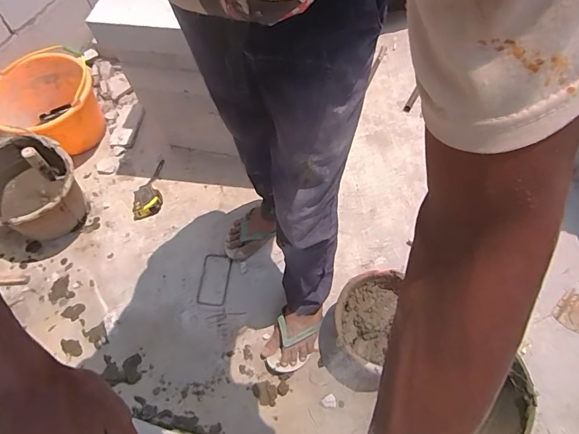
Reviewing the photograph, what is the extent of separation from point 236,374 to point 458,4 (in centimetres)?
104.0

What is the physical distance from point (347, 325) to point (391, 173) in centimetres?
57.1

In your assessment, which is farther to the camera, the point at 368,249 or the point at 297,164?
the point at 368,249

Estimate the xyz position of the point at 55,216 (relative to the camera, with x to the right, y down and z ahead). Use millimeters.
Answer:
(-681, -5, 1240)

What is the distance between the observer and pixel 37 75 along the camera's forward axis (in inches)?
52.03

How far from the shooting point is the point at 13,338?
1.070 feet

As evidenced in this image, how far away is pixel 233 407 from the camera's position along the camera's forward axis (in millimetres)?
1003

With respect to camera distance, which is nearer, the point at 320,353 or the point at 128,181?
the point at 320,353

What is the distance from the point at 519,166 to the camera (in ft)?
0.532

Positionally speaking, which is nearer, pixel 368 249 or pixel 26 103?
pixel 368 249

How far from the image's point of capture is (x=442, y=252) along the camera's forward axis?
8.62 inches

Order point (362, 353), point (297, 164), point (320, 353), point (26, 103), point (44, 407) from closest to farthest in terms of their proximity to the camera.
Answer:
1. point (44, 407)
2. point (297, 164)
3. point (362, 353)
4. point (320, 353)
5. point (26, 103)

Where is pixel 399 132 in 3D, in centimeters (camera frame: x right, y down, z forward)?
(39.2, -29.8, 137.0)

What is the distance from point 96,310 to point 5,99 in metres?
0.692

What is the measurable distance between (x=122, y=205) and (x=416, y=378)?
3.905 ft

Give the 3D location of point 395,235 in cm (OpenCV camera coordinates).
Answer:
(32.1, 5.6, 118.5)

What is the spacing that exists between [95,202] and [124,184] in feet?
0.328

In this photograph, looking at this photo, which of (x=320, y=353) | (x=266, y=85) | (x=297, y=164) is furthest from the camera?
(x=320, y=353)

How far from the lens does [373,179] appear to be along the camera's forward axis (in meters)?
1.282

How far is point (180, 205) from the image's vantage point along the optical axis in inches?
49.75

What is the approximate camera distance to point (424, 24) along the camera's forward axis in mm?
156

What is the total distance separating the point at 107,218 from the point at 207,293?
395mm

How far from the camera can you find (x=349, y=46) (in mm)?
459
